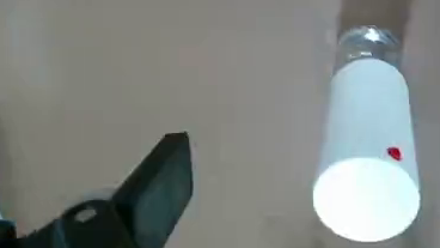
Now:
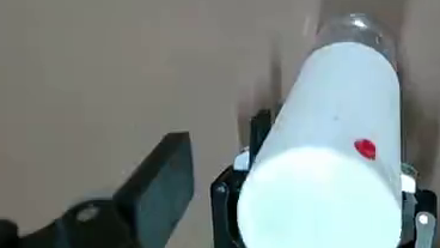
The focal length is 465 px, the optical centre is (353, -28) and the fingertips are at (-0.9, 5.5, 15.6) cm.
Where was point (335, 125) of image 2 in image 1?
[370, 136]
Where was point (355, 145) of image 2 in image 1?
[388, 152]
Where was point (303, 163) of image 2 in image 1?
[352, 171]
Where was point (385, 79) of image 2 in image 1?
[399, 87]
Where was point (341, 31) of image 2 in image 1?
[360, 46]
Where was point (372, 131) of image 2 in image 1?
[397, 138]
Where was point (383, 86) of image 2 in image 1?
[399, 96]
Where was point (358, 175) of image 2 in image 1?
[392, 175]
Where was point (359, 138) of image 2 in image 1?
[389, 146]
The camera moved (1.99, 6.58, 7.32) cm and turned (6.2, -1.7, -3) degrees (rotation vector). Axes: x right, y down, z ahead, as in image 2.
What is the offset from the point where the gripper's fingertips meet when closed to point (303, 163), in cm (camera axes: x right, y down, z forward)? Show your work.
In image 1: (352, 171)
Lens distortion: small
With the camera's turn undone = (352, 171) rotated by (-6.2, 1.7, 3) degrees = (354, 234)
Shift in y = 234 - 163 = 71 px
Pixels from centre = 234 - (-28) = 262 px
Depth = (focal length * move down - pixels from centre * move ahead) / shift = (465 * 6.58 - 262 * 7.32) / 71 = (3059.7 - 1917.84) / 71 = 1141.86 / 71 = 16.1 cm
Right of the camera = (x - centre x) * depth / focal length = (303 - 353) * 16.1 / 465 = -1.7 cm
Down from the camera = (y - centre y) * depth / focal length = (163 - (-28)) * 16.1 / 465 = 6.6 cm
From the fingertips = (right, down, depth) - fingertips = (-1.7, 6.6, 16.1) - (-0.9, 5.5, 15.6) = (-0.8, 1.1, 0.5) cm
Would the fingertips close on that exact spot? maybe
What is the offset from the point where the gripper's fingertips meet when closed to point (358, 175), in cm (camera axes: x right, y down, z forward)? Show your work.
In image 1: (392, 175)
Lens distortion: small
With the camera's turn undone = (392, 175) rotated by (-6.2, 1.7, 3) degrees = (396, 241)
Shift in y = 241 - 175 = 66 px
Pixels from centre = 241 - (-28) = 269 px
Depth = (focal length * move down - pixels from centre * move ahead) / shift = (465 * 6.58 - 269 * 7.32) / 66 = (3059.7 - 1969.08) / 66 = 1090.62 / 66 = 16.5 cm
Right of the camera = (x - centre x) * depth / focal length = (358 - 353) * 16.5 / 465 = 0.2 cm
Down from the camera = (y - centre y) * depth / focal length = (175 - (-28)) * 16.5 / 465 = 7.2 cm
From the fingertips = (right, down, depth) - fingertips = (0.2, 7.2, 16.5) - (-0.9, 5.5, 15.6) = (1.1, 1.7, 0.9) cm
Would the fingertips close on that exact spot? no
